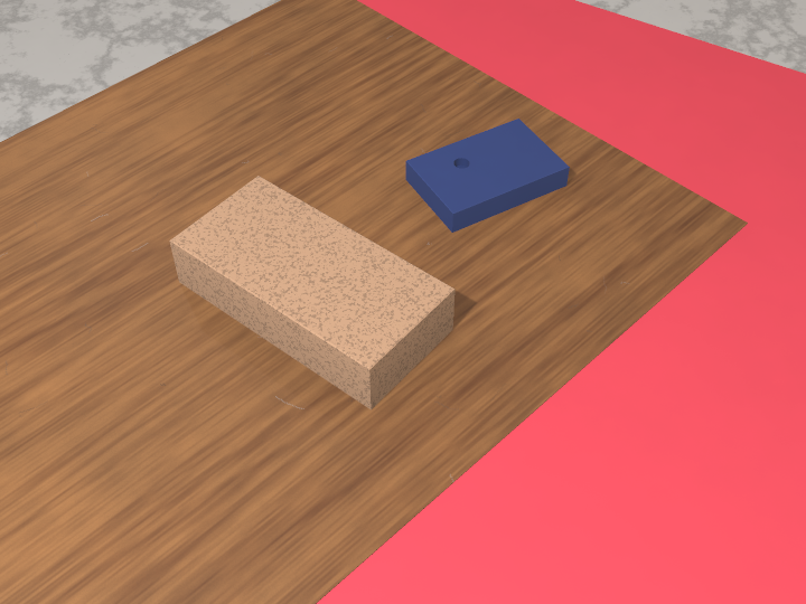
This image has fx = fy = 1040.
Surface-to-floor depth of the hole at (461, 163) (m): 0.007
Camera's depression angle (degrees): 48
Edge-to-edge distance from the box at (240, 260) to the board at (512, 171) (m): 0.071
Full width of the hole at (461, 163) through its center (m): 0.012
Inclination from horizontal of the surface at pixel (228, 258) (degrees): 0
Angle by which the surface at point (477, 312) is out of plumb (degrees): 90
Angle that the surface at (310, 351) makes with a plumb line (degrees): 0
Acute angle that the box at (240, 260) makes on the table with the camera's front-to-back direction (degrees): 51
